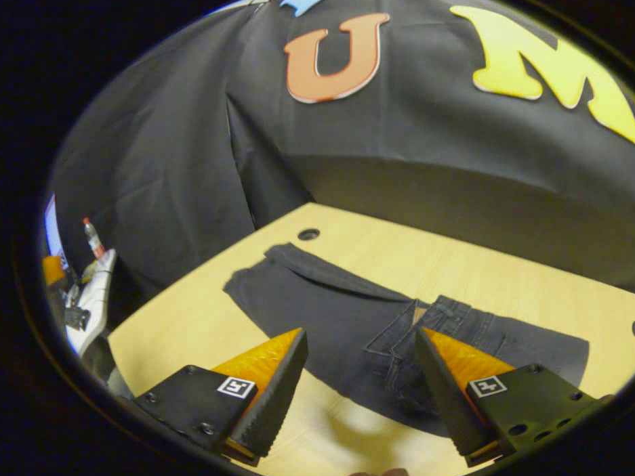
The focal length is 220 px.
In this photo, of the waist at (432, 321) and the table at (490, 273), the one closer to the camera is the waist.
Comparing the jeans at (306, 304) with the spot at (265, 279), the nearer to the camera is the jeans at (306, 304).
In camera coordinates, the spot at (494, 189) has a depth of two hundred seventy millimetres.
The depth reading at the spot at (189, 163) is six hundred seventy-three millimetres.
